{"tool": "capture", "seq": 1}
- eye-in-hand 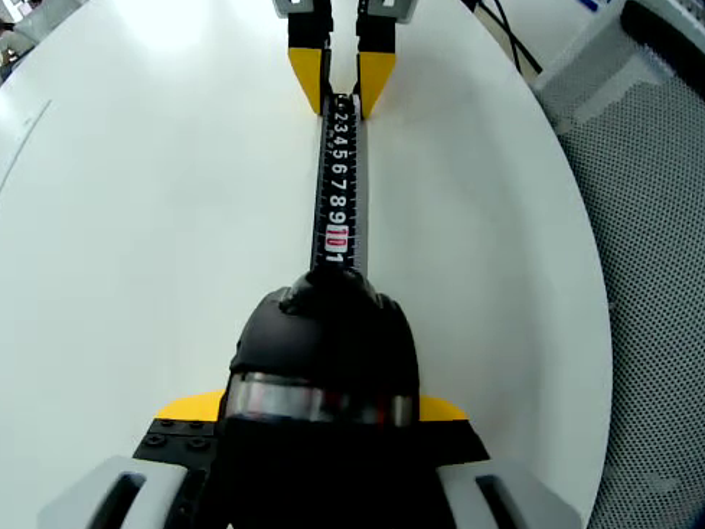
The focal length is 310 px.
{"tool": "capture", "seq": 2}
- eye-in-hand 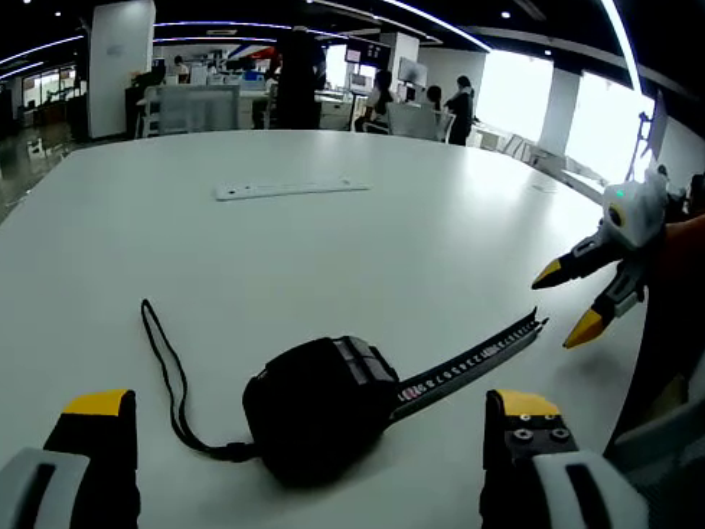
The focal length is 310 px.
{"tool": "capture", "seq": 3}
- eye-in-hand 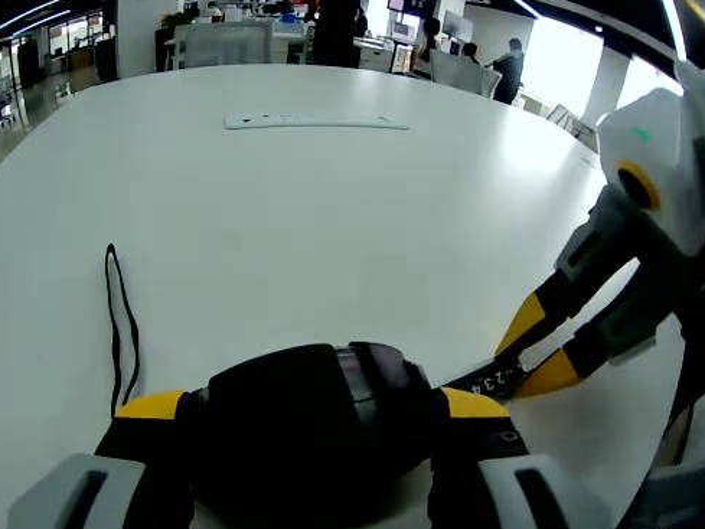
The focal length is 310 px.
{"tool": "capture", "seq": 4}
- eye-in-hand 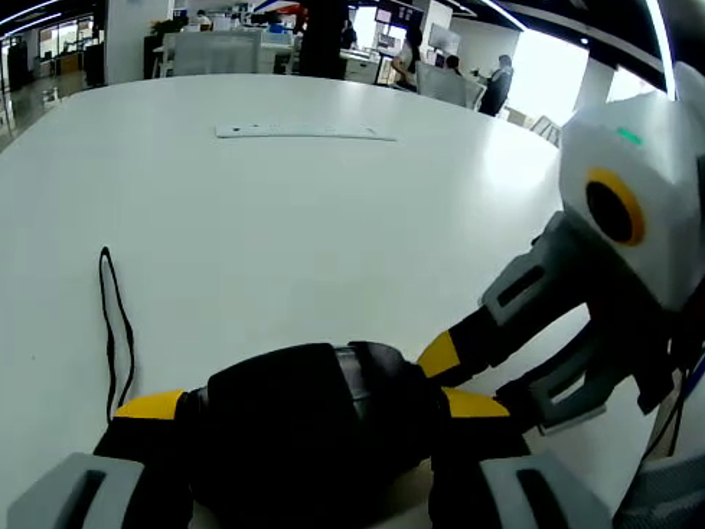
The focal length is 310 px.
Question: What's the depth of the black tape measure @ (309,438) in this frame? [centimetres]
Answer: Along the camera's viewing axis, the black tape measure @ (309,438) is 6.3 cm out.

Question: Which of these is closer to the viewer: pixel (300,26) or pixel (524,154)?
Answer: Of pixel (300,26) and pixel (524,154), the lower depth value goes to pixel (524,154).

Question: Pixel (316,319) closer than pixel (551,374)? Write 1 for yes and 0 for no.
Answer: 0

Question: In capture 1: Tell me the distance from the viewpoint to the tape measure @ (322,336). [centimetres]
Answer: The picture puts the tape measure @ (322,336) at a depth of 6.9 cm.

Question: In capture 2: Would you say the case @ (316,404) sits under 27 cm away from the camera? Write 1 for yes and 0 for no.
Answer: 1

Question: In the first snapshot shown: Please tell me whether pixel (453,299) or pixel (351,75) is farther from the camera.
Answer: Given pixel (453,299) and pixel (351,75), the farther one from the lens is pixel (351,75).

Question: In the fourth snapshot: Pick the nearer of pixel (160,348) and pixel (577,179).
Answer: Of pixel (160,348) and pixel (577,179), the camera is closer to pixel (577,179).

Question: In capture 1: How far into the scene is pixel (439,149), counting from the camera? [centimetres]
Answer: The camera sees pixel (439,149) at a depth of 18.2 cm.

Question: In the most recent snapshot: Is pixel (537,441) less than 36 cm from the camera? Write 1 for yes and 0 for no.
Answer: 1

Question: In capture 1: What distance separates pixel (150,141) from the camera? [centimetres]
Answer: By my estimate, pixel (150,141) is 17.6 cm from the camera.

